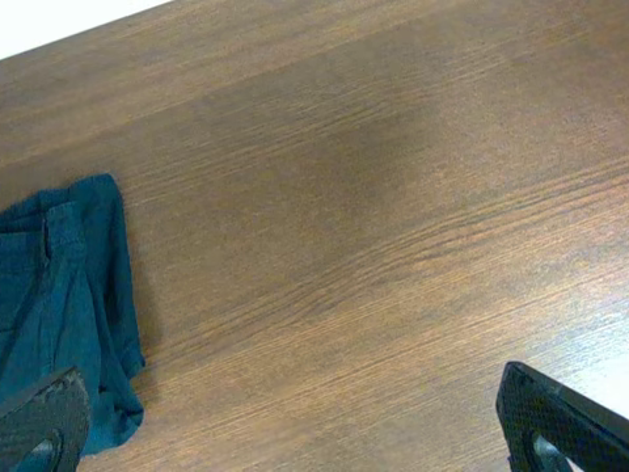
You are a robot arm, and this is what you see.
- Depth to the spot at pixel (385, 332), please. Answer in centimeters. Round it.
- 40 centimeters
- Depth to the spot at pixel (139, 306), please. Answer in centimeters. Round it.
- 41 centimeters
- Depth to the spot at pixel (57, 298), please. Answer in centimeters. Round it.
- 35 centimeters
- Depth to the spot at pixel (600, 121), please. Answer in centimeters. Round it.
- 46 centimeters
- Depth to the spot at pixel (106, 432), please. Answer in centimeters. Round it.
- 34 centimeters
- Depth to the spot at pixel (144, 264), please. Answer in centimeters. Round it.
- 42 centimeters
